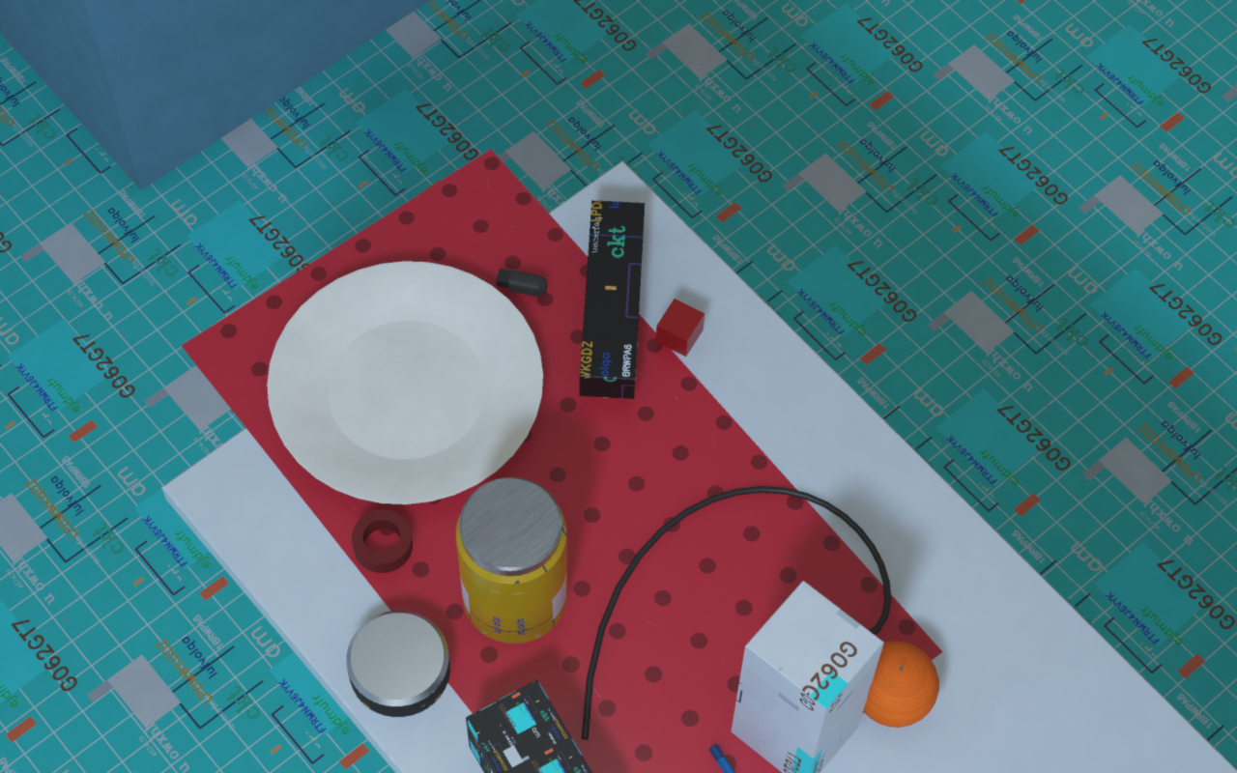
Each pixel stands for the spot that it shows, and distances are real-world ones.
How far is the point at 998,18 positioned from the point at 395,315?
1.525 m

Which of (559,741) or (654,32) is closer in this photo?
(559,741)

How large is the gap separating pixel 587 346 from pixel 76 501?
1.149 m

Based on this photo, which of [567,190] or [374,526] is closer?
[374,526]

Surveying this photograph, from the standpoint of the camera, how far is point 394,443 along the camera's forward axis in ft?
6.866

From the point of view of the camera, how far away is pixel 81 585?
2970 millimetres

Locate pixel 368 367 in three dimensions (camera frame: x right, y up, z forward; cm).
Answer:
(-22.4, 1.7, 212.7)

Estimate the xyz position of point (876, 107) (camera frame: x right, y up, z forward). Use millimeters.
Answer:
(360, 390, 3324)

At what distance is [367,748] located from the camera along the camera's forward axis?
287.6 centimetres

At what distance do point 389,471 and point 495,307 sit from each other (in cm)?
18.3

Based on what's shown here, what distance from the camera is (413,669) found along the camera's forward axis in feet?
6.434

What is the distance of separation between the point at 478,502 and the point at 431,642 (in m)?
0.145

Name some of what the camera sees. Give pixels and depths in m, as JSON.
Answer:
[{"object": "plug", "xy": [522, 282], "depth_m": 2.155}, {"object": "jar", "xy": [512, 559], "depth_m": 1.879}]

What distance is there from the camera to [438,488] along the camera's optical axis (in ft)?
6.747

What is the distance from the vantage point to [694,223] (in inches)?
127.19

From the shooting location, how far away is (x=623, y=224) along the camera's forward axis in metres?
2.161

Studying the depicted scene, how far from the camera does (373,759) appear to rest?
9.412 feet

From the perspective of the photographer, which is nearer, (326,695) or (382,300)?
(382,300)
